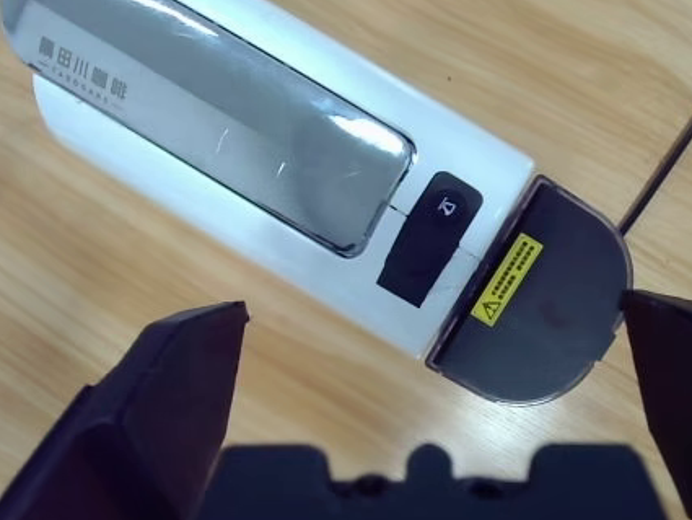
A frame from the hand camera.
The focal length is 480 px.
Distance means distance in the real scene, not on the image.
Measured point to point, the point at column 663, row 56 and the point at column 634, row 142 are 7 centimetres apart.
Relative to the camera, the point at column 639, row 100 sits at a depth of 36 centimetres.
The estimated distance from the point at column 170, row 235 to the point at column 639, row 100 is 40 centimetres.
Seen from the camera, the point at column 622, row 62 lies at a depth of 37 centimetres.
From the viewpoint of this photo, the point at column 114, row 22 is 21 centimetres away.
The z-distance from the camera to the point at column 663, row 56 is 36 centimetres.
